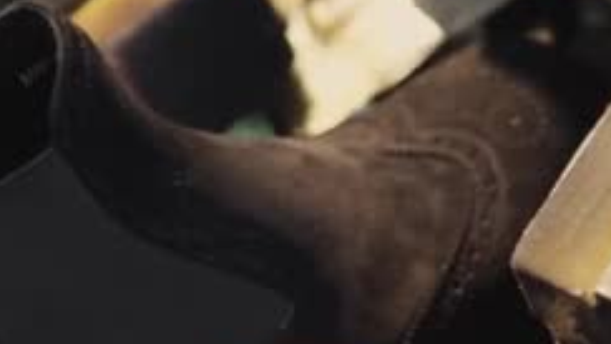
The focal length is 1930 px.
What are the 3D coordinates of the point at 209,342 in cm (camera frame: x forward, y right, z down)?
(89, -4, 8)

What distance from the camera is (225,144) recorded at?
0.94 m

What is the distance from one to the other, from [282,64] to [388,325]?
0.84ft

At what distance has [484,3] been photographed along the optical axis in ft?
3.59

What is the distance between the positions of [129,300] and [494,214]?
221 mm

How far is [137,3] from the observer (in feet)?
3.73

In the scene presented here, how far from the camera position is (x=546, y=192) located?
102 centimetres

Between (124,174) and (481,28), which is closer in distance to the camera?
(124,174)

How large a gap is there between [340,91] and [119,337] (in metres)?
0.33

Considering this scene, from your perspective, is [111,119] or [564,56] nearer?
[111,119]

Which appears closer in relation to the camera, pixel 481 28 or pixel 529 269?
pixel 529 269

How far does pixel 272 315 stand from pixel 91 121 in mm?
130

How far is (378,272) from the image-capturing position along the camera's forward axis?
97 centimetres

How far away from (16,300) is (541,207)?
25cm

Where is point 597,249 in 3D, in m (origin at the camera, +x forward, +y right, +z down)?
(0.86, 0.13, 0.03)

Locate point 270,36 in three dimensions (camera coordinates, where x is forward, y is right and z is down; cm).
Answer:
(116, -2, -8)

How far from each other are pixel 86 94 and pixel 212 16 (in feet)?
0.98

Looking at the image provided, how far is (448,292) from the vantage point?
99 cm

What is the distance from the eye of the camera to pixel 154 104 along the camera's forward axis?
44.5 inches

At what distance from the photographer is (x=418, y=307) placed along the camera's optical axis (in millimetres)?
978

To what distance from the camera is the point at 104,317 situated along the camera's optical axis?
34.5 inches
